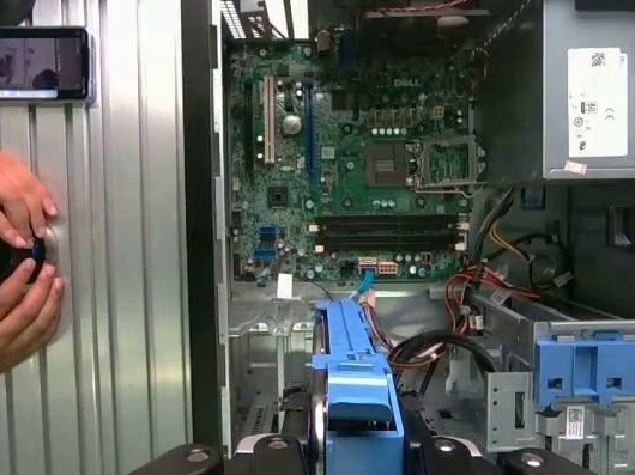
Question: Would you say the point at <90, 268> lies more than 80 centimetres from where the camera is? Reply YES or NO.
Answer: NO

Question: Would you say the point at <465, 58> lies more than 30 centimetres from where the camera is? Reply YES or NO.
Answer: YES

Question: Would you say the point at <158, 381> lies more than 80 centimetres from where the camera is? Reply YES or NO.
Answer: NO

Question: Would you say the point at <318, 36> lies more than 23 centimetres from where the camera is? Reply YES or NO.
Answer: YES

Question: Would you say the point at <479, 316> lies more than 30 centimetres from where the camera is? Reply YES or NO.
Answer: YES

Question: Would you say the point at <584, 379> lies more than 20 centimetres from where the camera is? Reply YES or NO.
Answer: YES

